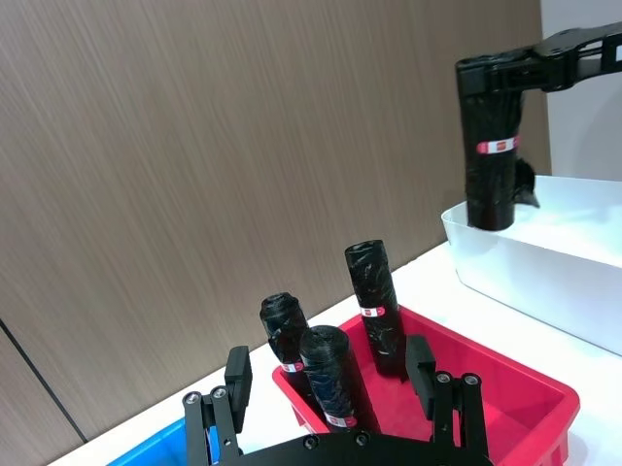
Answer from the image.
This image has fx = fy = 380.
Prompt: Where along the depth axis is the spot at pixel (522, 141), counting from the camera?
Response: Roughly 79.2 cm.

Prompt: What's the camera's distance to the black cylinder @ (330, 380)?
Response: Roughly 29.2 cm.

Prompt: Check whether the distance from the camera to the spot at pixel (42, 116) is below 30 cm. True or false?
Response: False.

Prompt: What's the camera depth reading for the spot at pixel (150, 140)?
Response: Roughly 48.5 cm.

